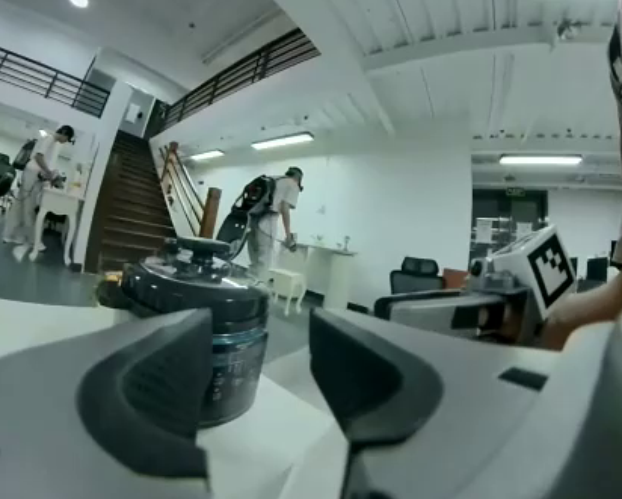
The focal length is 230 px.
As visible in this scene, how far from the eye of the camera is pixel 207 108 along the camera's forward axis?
3.096 m

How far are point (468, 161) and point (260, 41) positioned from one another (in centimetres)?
528.2

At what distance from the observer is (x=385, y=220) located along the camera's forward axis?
2873 millimetres

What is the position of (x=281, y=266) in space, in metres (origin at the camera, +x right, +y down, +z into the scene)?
(-0.403, 0.248, 3.198)

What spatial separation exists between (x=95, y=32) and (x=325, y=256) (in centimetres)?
771.0

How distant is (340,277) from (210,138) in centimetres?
356.6

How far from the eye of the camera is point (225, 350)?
0.262m

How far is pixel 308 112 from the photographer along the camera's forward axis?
9.163 feet

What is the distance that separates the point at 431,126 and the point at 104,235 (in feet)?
14.252

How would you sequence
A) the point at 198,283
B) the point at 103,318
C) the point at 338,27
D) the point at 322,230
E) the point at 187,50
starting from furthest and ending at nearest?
the point at 187,50, the point at 322,230, the point at 338,27, the point at 103,318, the point at 198,283

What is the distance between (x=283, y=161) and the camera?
3718 mm

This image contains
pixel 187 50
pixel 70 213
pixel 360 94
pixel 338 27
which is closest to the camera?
pixel 338 27

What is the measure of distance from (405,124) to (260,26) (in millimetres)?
4501

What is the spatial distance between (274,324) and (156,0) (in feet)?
22.751

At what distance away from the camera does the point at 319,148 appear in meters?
3.379

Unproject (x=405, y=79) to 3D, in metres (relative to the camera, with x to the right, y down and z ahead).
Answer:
(1.077, -1.691, 1.947)

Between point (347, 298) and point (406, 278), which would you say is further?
point (347, 298)

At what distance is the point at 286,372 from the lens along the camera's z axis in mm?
1565

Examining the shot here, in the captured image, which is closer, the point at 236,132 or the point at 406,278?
the point at 406,278

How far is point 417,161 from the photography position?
2.685 metres

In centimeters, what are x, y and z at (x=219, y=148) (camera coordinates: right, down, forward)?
(-191.2, -212.2, 423.8)

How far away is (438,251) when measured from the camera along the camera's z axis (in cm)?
257.7

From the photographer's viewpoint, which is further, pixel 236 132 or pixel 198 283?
pixel 236 132
